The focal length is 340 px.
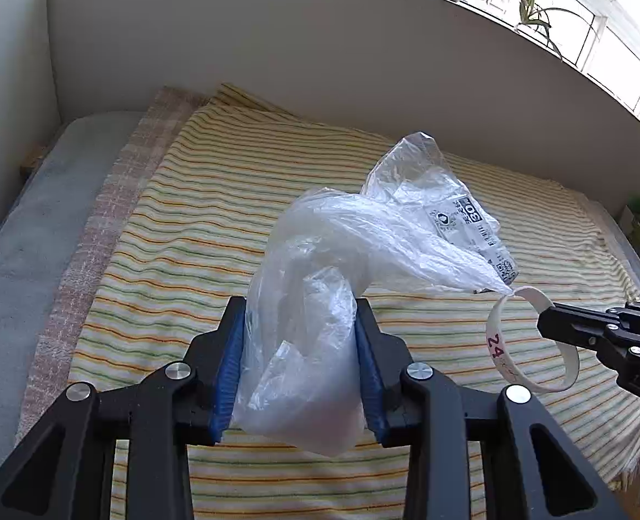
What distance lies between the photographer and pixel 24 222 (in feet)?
0.630

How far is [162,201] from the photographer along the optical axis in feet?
0.748

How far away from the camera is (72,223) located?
0.201 m

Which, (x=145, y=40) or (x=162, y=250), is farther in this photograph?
(x=145, y=40)

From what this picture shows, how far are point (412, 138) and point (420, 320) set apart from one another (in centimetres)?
11.4

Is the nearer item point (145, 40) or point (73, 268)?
point (73, 268)

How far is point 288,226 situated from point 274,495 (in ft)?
0.409

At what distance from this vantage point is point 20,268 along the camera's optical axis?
0.170 metres

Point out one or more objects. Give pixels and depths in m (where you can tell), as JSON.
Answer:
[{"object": "grey ledge", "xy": [349, 39], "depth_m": 0.298}, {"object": "band", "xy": [503, 320]}, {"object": "crumpled clear plastic bag", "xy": [349, 259]}, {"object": "striped bed cover", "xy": [196, 259], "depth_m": 0.205}]

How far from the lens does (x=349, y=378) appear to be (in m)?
0.096

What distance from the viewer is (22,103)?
22.5 centimetres

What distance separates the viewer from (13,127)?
22.3 centimetres

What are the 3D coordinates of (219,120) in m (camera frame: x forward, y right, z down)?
(0.313, -0.102, -0.141)

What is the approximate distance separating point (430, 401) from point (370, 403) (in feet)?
0.060

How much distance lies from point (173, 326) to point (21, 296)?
117 mm

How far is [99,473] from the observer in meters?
0.050

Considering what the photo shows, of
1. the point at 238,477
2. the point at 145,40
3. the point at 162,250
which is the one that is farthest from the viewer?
the point at 145,40

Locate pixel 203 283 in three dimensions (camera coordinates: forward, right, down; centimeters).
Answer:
(19.6, -7.0, 1.5)
